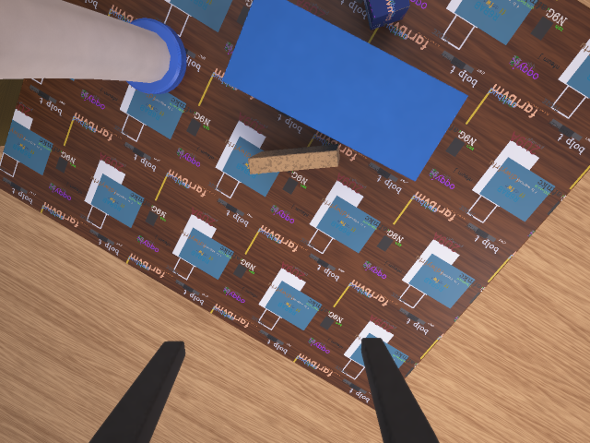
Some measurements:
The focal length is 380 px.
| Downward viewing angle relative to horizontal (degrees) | 71° |
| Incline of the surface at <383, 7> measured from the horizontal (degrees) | 0° |
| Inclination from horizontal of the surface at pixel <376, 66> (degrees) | 0° |
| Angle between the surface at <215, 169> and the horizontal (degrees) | 0° |
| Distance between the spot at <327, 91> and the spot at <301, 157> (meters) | 0.078 metres |
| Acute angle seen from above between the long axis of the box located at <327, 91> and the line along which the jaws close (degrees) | 28° |
